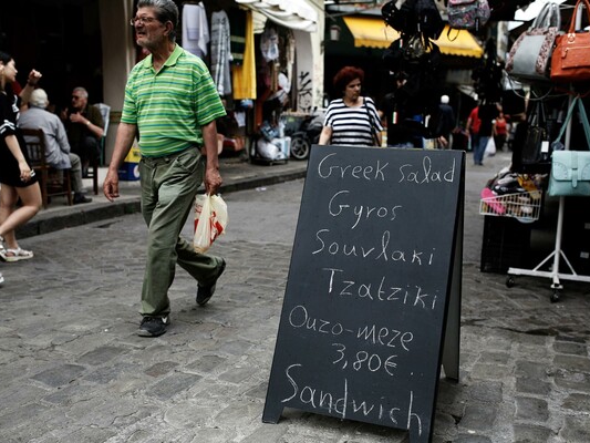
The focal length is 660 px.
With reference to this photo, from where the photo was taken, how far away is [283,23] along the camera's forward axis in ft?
42.5

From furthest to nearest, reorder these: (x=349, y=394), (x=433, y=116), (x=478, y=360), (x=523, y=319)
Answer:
(x=433, y=116), (x=523, y=319), (x=478, y=360), (x=349, y=394)

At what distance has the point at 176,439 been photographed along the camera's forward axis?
291 cm

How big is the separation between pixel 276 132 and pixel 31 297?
11390 mm

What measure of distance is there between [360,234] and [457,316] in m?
0.72

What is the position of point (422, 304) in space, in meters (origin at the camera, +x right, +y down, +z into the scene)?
(0.56, 0.36, 2.89)

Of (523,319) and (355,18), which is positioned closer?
(523,319)

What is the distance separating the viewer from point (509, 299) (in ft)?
17.5

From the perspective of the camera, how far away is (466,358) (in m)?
3.95

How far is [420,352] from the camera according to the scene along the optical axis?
112 inches

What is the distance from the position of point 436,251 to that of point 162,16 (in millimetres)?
2325

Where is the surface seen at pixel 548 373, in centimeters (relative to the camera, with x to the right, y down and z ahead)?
(143, 86, 373)

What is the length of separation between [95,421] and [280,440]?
880 mm

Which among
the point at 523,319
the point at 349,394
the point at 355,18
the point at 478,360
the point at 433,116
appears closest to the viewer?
the point at 349,394

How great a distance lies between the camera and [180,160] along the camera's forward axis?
13.9 feet

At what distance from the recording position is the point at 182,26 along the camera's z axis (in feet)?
37.5

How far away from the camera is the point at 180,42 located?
11.9 metres

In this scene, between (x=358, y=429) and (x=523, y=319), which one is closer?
(x=358, y=429)

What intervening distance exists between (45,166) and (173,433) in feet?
19.7

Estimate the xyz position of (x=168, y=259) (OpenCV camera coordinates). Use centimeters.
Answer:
(-79, 24, 417)

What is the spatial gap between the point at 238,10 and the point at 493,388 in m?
10.8

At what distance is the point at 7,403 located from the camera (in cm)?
326

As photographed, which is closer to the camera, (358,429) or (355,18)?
(358,429)
